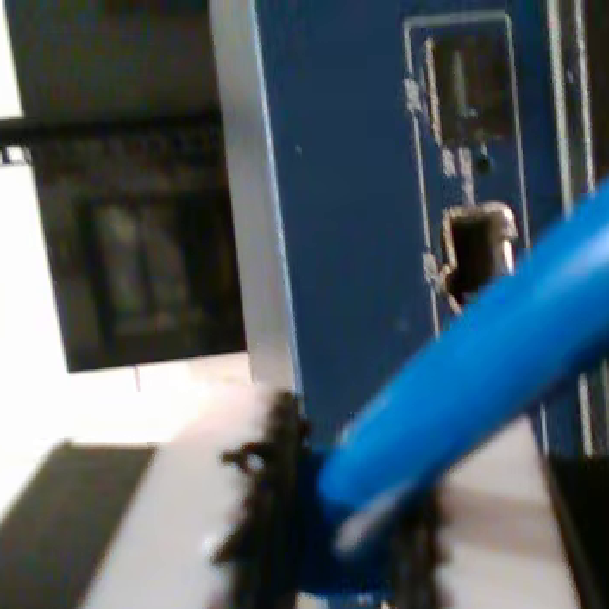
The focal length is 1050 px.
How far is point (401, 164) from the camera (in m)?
0.165
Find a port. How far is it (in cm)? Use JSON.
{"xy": [468, 78], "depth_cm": 16.4}
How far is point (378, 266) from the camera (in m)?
0.166
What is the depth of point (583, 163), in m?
0.162
